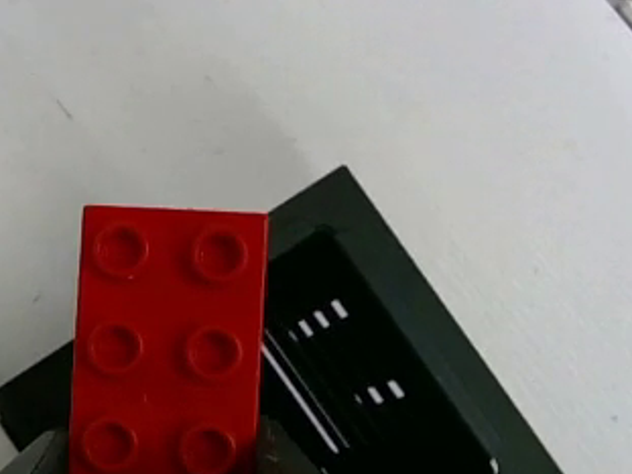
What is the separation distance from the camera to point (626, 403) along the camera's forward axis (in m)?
0.387

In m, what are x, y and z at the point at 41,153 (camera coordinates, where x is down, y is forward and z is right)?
(-0.034, 0.318, -0.110)

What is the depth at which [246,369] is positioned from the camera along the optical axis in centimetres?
13.0

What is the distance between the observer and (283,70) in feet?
1.226

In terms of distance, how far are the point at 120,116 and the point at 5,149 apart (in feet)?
0.165

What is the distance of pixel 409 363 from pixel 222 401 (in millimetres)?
88

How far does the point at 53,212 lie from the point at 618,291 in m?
0.266

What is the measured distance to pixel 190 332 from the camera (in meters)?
0.131

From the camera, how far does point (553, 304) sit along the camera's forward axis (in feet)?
1.276

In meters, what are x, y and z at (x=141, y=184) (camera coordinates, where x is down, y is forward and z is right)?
(-0.022, 0.330, -0.072)

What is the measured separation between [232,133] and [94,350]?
233 millimetres

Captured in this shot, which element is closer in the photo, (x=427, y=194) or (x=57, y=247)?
(x=57, y=247)

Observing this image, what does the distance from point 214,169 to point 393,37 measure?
117mm

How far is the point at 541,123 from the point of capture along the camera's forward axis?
420 mm

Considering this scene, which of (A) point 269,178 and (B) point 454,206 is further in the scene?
(B) point 454,206

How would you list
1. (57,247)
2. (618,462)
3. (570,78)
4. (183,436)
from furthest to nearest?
1. (570,78)
2. (618,462)
3. (57,247)
4. (183,436)

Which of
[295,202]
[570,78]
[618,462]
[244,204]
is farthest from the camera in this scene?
[570,78]

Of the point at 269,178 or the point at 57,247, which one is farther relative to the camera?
the point at 269,178

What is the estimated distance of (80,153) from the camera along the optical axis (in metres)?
0.324

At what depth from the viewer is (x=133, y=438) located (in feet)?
0.410

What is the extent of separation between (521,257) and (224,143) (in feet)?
0.484

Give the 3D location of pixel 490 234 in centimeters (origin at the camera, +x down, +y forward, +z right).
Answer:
(0.0, 38.8, 7.9)

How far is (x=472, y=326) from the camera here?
1.207 ft
